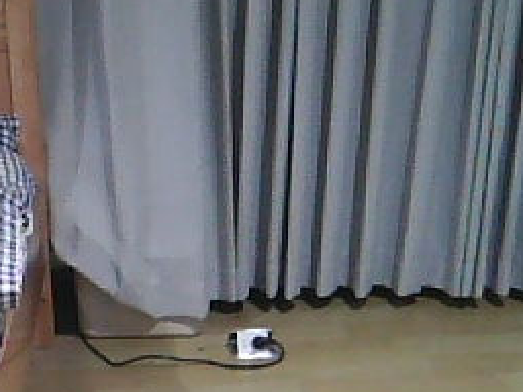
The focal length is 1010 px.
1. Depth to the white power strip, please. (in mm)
2592 mm, roughly.
